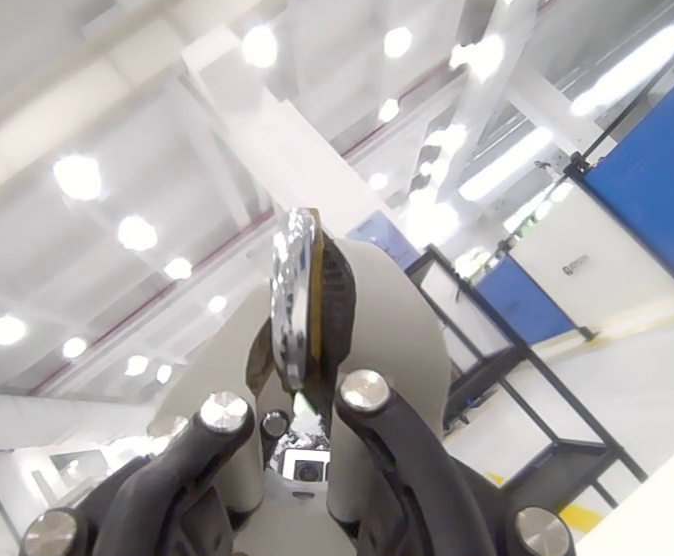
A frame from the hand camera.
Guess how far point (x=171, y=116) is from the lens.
Point (x=171, y=116) lies at roughly 447.6cm from the camera.
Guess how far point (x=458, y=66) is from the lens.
Point (x=458, y=66) lies at roughly 595.6cm from the camera.
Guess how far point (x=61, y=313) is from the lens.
Point (x=61, y=313) lies at roughly 531.3cm from the camera.
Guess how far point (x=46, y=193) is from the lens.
Point (x=46, y=193) lies at roughly 416.4cm from the camera.
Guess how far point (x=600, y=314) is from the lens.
Point (x=600, y=314) lies at roughly 403.5cm from the camera.
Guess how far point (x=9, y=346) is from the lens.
Point (x=9, y=346) lies at roughly 506.1cm from the camera.
